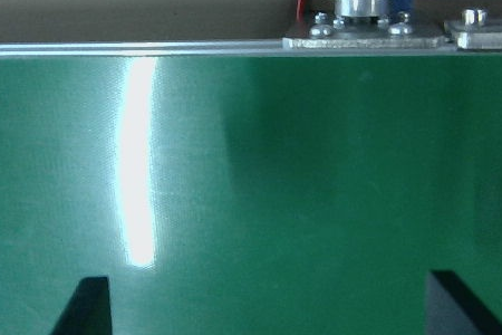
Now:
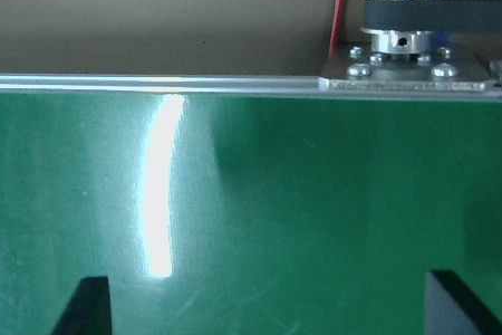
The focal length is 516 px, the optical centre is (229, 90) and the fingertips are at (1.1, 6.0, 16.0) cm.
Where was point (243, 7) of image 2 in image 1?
out of view
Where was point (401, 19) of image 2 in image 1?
out of view
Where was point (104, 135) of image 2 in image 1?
[79, 104]
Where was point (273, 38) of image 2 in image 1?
[242, 8]
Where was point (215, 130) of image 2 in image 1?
[187, 93]
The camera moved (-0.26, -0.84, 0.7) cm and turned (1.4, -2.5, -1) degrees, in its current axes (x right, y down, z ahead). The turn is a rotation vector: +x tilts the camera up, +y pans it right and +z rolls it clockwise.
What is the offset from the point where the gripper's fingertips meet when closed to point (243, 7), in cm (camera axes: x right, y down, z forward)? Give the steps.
Same point in image 1: out of view, so can't triangulate
Depth by eye ≈ 22.6 cm
Right of the camera = (x - centre x) * depth / focal length = (243 - 229) * 22.6 / 516 = 0.6 cm
Down from the camera = (y - centre y) * depth / focal length = (7 - 90) * 22.6 / 516 = -3.6 cm
From the fingertips = (right, down, depth) - fingertips = (0.6, -3.6, 22.6) - (1.1, 6.0, 16.0) = (-0.5, -9.6, 6.6) cm
Between the fingers? no
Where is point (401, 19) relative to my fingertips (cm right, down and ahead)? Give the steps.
Same point in image 1: out of view, so can't triangulate
Depth by eye ≈ 16.6 cm
Right of the camera = (x - centre x) * depth / focal length = (401 - 229) * 16.6 / 516 = 5.5 cm
Down from the camera = (y - centre y) * depth / focal length = (19 - 90) * 16.6 / 516 = -2.3 cm
From the fingertips = (right, down, depth) - fingertips = (5.5, -2.3, 16.6) - (1.1, 6.0, 16.0) = (4.4, -8.3, 0.6) cm
Between the fingers? no
